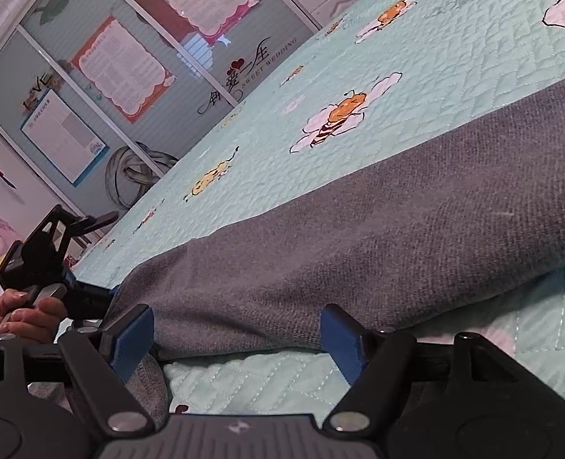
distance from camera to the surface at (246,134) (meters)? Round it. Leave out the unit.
0.7
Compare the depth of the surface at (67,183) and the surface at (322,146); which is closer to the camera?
surface at (322,146)
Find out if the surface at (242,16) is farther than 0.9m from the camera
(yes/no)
yes
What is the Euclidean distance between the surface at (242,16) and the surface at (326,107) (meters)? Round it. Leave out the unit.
1.9
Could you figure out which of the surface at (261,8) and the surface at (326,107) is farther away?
surface at (261,8)
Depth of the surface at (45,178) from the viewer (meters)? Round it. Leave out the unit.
2.3
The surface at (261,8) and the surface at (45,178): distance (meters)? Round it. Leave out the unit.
1.9
